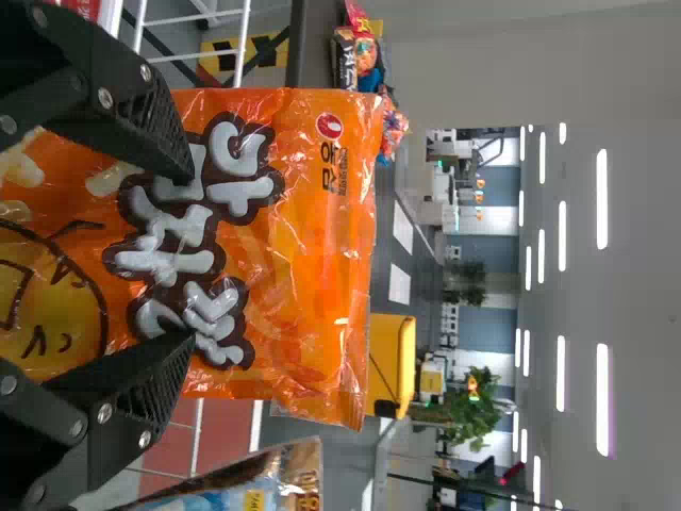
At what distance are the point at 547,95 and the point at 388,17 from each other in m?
0.767

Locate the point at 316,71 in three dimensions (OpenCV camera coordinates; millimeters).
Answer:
(-74, -468, 1078)

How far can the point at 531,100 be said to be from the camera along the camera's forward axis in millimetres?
1822

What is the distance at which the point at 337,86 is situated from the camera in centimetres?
119.5

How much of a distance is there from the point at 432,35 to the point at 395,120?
0.358 metres

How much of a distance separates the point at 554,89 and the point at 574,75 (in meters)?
0.108

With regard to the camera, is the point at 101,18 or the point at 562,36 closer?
the point at 101,18

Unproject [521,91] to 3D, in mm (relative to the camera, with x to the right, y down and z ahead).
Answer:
(745, -686, 1758)

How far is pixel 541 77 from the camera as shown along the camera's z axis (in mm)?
1651

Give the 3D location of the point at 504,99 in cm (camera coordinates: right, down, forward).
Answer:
(70.1, -67.6, 183.2)

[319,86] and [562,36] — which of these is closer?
[319,86]

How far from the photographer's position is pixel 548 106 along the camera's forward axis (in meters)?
1.855

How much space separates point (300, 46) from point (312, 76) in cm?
8.1

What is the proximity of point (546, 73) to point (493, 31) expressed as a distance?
1.131 ft

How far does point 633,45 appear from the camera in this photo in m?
1.433

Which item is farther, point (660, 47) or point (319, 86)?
point (660, 47)

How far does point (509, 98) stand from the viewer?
182.0cm

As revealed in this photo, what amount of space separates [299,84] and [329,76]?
211 millimetres

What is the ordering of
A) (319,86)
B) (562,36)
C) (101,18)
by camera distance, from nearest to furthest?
1. (101,18)
2. (319,86)
3. (562,36)

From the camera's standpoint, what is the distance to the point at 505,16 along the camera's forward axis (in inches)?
54.77

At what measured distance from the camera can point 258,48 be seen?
5.472 feet

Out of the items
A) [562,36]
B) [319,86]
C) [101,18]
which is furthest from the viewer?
[562,36]

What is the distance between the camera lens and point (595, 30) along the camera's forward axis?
4.551ft
